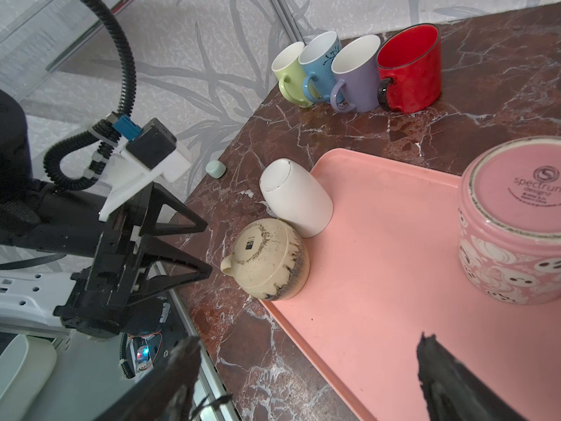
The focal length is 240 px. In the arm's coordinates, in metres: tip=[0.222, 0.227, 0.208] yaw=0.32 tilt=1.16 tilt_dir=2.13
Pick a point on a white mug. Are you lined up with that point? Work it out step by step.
White mug: at (299, 202)
Going straight down, the gripper lands at: (405, 378)
Error right in the image ≈ -0.082 m
Error up in the image ≈ 0.185 m
Image right, in the arm's axes = (cos(yaw), sin(yaw)) = (cos(0.32), sin(0.32)) = (0.949, 0.315)
Image up, in the arm's axes = (-sin(yaw), cos(yaw)) = (-0.315, 0.949)
Move = error right × image right + error up × image up = -0.082 × (0.949, 0.315) + 0.185 × (-0.315, 0.949) = (-0.136, 0.150) m
Target = tip + move = (0.222, 0.227) + (-0.136, 0.150) = (0.086, 0.377) m
Distance to move = √((-0.136)² + 0.150²) = 0.202 m
Lined up (within 0.02 m)? 0.202 ≥ 0.02, so no
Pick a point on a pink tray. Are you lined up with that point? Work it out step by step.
Pink tray: at (388, 288)
Going straight down, the gripper lands at: (405, 378)
Error right in the image ≈ 0.000 m
Error up in the image ≈ 0.082 m
Image right, in the arm's axes = (cos(yaw), sin(yaw)) = (cos(0.32), sin(0.32)) = (0.949, 0.315)
Image up, in the arm's axes = (-sin(yaw), cos(yaw)) = (-0.315, 0.949)
Move = error right × image right + error up × image up = 0.000 × (0.949, 0.315) + 0.082 × (-0.315, 0.949) = (-0.026, 0.078) m
Target = tip + move = (0.222, 0.227) + (-0.026, 0.078) = (0.196, 0.305) m
Distance to move = √((-0.026)² + 0.078²) = 0.082 m
Lined up (within 0.02 m)? 0.082 ≥ 0.02, so no
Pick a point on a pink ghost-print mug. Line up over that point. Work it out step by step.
Pink ghost-print mug: at (554, 231)
Going straight down, the gripper lands at: (405, 378)
Error right in the image ≈ 0.119 m
Error up in the image ≈ 0.057 m
Image right, in the arm's axes = (cos(yaw), sin(yaw)) = (cos(0.32), sin(0.32)) = (0.949, 0.315)
Image up, in the arm's axes = (-sin(yaw), cos(yaw)) = (-0.315, 0.949)
Move = error right × image right + error up × image up = 0.119 × (0.949, 0.315) + 0.057 × (-0.315, 0.949) = (0.095, 0.092) m
Target = tip + move = (0.222, 0.227) + (0.095, 0.092) = (0.317, 0.319) m
Distance to move = √(0.095² + 0.092²) = 0.132 m
Lined up to begin with (within 0.02 m)? 0.132 ≥ 0.02, so no
